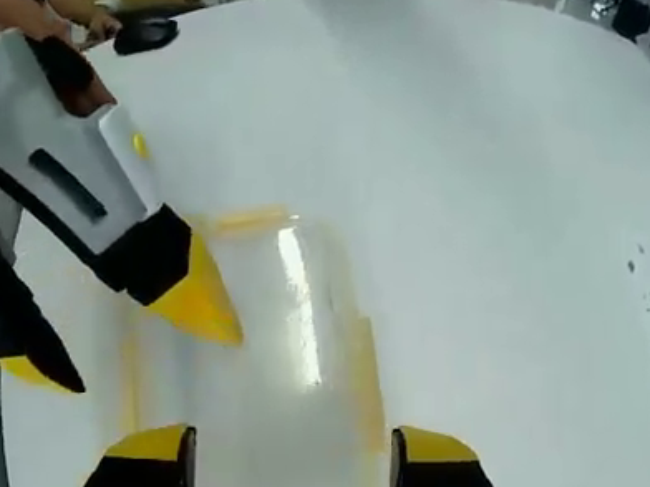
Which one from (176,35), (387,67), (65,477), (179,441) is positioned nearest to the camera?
(179,441)

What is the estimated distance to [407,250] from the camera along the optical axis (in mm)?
242

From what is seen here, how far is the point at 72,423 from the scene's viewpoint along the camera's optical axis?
18.0 centimetres

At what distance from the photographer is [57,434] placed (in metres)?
0.17

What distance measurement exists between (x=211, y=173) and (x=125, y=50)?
29.4 centimetres

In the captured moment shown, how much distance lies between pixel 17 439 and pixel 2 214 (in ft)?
0.76

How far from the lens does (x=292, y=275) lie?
0.23 meters

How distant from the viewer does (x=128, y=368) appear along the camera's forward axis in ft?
0.66

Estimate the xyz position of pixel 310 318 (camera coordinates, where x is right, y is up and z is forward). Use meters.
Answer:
(-0.009, -0.048, 0.221)

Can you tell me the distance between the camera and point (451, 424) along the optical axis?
190 millimetres

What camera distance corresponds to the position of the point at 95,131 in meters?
0.07

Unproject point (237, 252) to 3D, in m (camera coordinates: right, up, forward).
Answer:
(-0.061, -0.006, 0.241)

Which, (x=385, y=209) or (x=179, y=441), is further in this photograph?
(x=385, y=209)

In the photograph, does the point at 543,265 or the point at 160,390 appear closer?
the point at 160,390

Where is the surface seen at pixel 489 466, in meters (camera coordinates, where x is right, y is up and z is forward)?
(0.113, -0.142, 0.176)

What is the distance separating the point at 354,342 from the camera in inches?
8.43

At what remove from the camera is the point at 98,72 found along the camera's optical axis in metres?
0.36

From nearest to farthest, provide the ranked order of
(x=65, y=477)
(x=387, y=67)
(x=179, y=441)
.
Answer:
(x=179, y=441) < (x=65, y=477) < (x=387, y=67)

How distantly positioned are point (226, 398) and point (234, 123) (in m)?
0.23

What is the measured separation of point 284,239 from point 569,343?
0.23 metres

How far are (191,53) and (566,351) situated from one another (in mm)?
484

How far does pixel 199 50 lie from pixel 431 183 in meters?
0.31

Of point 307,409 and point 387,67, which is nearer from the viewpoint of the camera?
point 307,409
